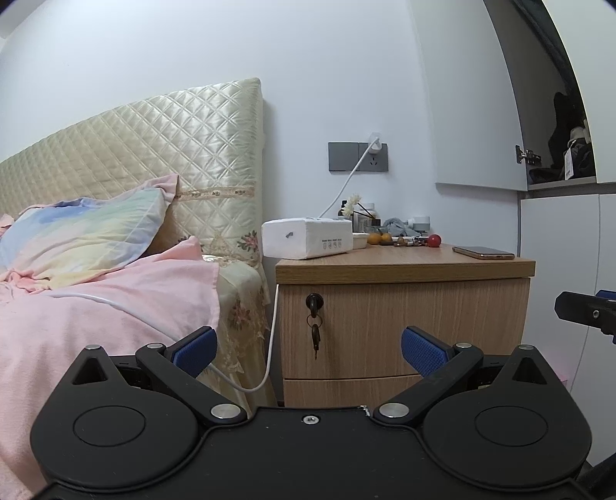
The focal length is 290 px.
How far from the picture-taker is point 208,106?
64.5cm

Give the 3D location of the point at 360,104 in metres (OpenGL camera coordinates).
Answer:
(0.136, 0.449, -0.744)

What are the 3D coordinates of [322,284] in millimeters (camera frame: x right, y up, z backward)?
(11, -33, -362)

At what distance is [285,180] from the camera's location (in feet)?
2.552

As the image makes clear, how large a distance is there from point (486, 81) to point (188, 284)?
1010 mm

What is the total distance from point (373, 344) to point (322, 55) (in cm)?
82.3

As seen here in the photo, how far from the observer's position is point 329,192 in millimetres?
779

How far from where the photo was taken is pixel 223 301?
40.7 centimetres

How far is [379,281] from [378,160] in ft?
1.697

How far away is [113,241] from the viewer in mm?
432

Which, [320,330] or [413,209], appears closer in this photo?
[320,330]

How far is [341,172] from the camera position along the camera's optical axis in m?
0.771

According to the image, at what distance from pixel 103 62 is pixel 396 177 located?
4.000ft

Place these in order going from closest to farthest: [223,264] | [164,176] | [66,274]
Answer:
[66,274] < [223,264] < [164,176]

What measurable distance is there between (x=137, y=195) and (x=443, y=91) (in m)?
0.904

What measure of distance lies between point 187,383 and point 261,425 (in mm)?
29

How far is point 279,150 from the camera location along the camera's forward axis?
2.519 ft

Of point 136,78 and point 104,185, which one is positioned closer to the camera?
point 104,185

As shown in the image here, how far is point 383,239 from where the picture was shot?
66.6cm

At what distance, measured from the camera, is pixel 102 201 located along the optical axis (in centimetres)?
63.1

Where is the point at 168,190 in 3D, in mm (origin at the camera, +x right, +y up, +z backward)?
(-359, 167, -631)

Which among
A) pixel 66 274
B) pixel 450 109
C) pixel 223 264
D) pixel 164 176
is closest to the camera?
pixel 66 274
